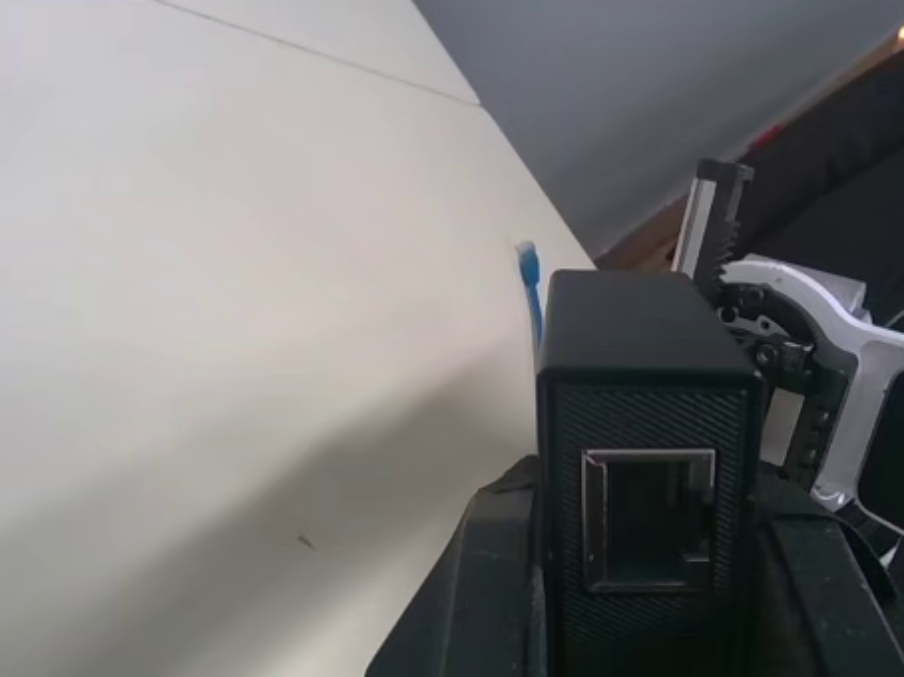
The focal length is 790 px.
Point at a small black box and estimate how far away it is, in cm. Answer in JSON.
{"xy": [650, 397], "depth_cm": 7.3}
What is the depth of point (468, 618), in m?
0.067
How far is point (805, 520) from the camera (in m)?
0.079
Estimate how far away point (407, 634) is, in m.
0.068
